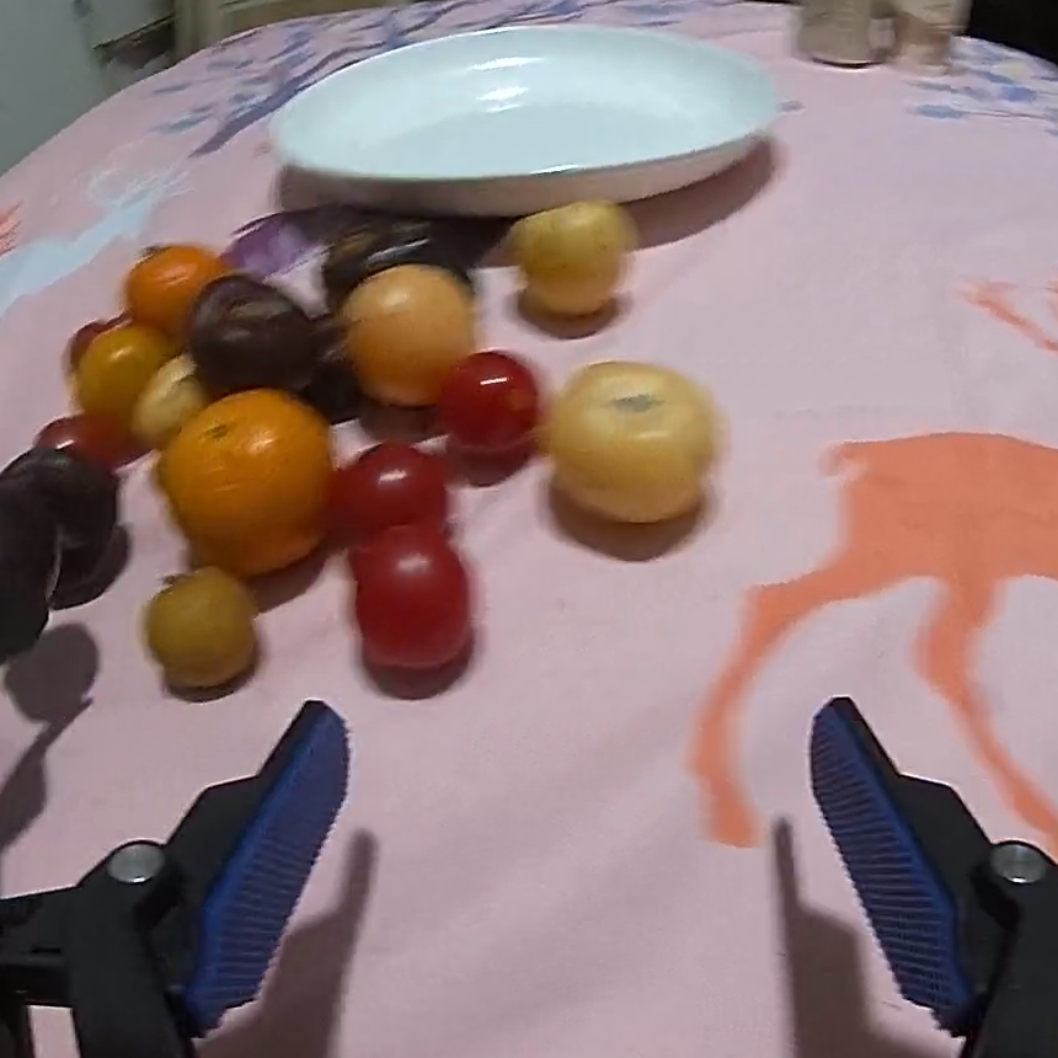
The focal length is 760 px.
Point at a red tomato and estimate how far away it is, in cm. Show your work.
Location: (409, 583)
Edges: (408, 525), (415, 670)
Apparent size = √((415 − 408)² + (670 − 525)²) = 145 px
Physical size ≈ 3.1 cm
Distance from the camera = focal length × physical size ÷ apparent size = 760 × 3.1 ÷ 145 = 16.2 cm
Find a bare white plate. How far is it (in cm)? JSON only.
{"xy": [518, 116], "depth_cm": 37.6}
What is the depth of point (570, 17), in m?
0.549
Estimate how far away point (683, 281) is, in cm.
26.7
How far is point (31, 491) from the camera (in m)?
0.152
